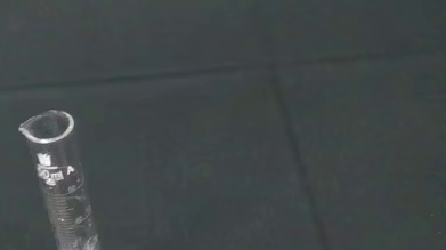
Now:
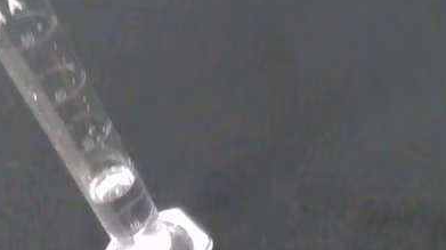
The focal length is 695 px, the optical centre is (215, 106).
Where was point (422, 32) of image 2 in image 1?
[266, 158]
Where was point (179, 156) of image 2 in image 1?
[104, 244]
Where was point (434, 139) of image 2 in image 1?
[278, 237]
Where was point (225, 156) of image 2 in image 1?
[138, 245]
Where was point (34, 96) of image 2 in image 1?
[62, 220]
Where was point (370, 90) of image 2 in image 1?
[235, 199]
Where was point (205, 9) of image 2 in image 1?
[107, 124]
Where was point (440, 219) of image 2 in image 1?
out of view
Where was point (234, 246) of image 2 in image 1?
out of view
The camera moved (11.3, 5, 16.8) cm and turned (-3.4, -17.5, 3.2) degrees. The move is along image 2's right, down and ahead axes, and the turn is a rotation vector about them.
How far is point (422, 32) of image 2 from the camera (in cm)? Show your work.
Same point in image 1: (266, 158)
Lens distortion: small
Without the rotation = (266, 158) rotated by (3.4, 17.5, -3.2) degrees = (493, 109)
Shift in y = 109 - 32 = 77 px
Pixels from centre = 109 - 106 = 3 px
Depth = (focal length * move down - pixels from centre * move ahead) / shift = (695 * 5 - 3 * 16.8) / 77 = (3475 - 50.4) / 77 = 3424.6 / 77 = 44.5 cm
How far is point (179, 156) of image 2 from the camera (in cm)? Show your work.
Same point in image 1: (104, 244)
Lens distortion: small
Without the rotation = (104, 244) rotated by (3.4, 17.5, -3.2) degrees = (325, 201)
Shift in x = 325 - 179 = 146 px
Pixels from centre = 325 - 215 = 110 px
Depth = (focal length * move right - pixels from centre * move ahead) / shift = (695 * 11.3 - 110 * 16.8) / 146 = (7853.5 - 1848) / 146 = 6005.5 / 146 = 41.1 cm
